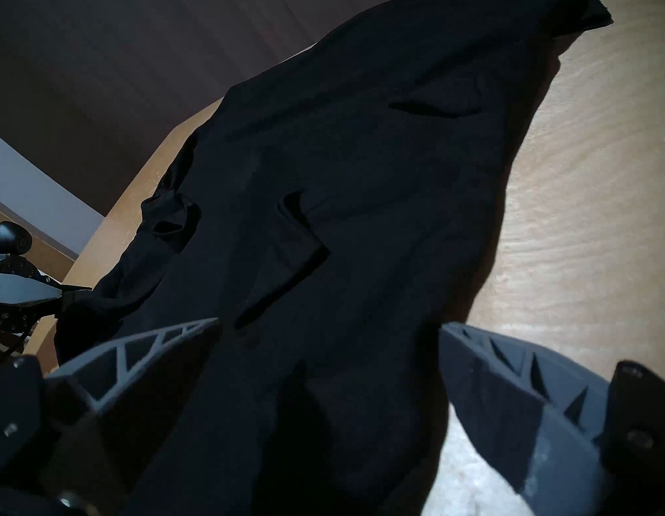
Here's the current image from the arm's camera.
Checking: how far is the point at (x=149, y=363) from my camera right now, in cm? about 8 centimetres
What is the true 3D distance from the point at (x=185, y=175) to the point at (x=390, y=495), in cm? about 40 centimetres
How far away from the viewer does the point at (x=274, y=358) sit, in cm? about 15 centimetres
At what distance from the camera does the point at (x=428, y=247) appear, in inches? about 5 inches
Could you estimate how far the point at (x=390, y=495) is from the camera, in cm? about 10 centimetres
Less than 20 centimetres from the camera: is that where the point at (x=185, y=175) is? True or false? false
